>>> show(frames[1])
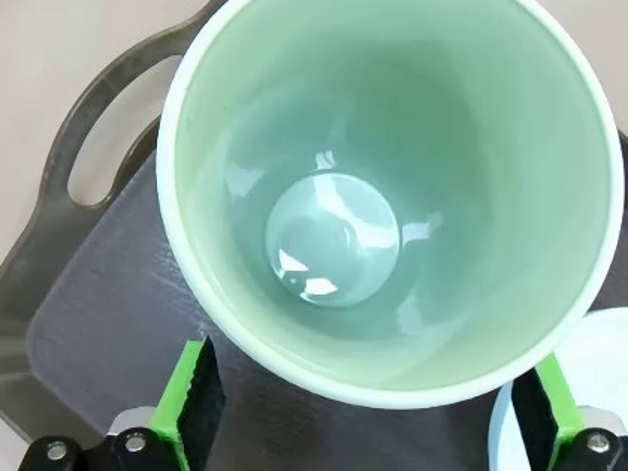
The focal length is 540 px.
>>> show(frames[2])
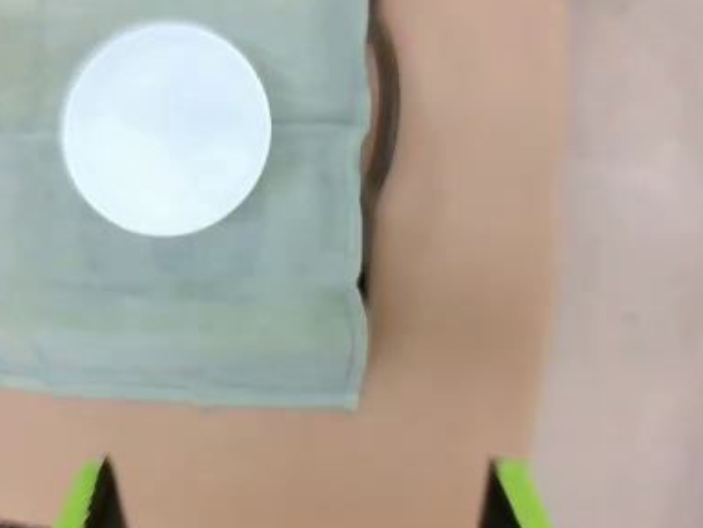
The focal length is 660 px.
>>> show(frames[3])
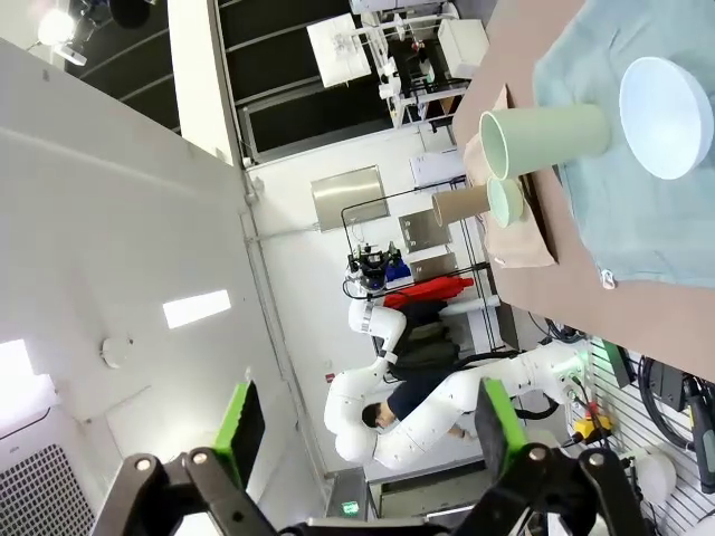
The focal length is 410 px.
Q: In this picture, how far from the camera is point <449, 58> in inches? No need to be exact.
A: Around 99 inches.
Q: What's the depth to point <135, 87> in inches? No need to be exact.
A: That's 151 inches.
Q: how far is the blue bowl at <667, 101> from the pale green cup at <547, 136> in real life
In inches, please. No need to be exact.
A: It's about 6 inches.
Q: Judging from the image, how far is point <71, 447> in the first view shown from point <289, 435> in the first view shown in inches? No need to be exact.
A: Straight line: 6 inches.
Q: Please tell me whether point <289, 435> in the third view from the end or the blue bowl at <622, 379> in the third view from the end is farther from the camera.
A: Point <289, 435> in the third view from the end is further away.
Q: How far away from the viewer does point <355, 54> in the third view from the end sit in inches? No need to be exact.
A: 5 inches from the camera.
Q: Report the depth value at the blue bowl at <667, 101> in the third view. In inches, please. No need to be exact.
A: 10 inches, roughly.
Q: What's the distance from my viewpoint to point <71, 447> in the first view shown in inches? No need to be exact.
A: Close to 4 inches.
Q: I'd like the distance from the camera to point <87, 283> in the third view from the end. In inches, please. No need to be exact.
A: It's about 10 inches away.
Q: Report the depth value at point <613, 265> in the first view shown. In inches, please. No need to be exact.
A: The camera is 10 inches from point <613, 265> in the first view shown.
